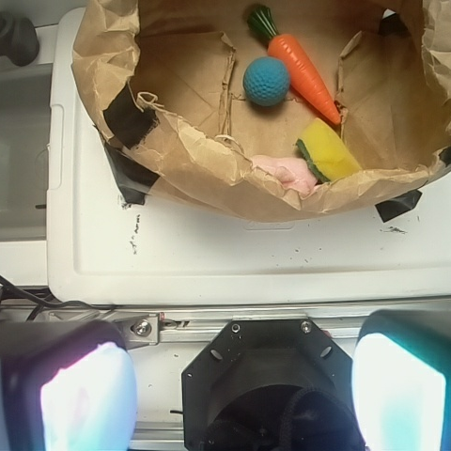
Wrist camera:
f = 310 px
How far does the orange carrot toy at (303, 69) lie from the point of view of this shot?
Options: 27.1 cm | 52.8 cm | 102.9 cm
27.1 cm

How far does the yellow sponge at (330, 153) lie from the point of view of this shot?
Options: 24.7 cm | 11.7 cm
24.7 cm

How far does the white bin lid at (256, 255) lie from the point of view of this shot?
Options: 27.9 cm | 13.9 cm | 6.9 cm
27.9 cm

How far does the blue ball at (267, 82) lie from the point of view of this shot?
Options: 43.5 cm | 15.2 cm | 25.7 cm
25.7 cm

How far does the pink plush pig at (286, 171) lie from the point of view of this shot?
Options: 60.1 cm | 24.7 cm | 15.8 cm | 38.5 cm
24.7 cm

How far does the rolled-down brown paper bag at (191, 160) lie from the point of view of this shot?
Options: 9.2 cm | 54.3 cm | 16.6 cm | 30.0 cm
16.6 cm

